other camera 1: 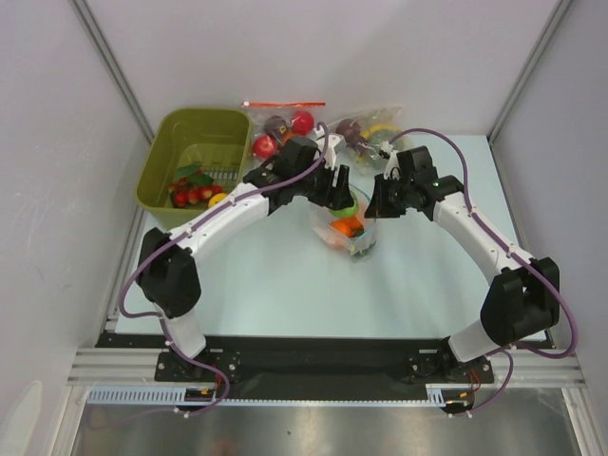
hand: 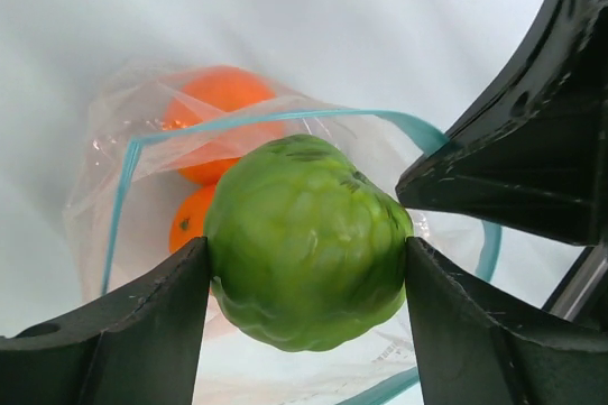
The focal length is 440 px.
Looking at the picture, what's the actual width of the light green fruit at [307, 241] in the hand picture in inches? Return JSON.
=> {"answer_in": 2.8}
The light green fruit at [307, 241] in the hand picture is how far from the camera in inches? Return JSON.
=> {"answer_in": 4.8}
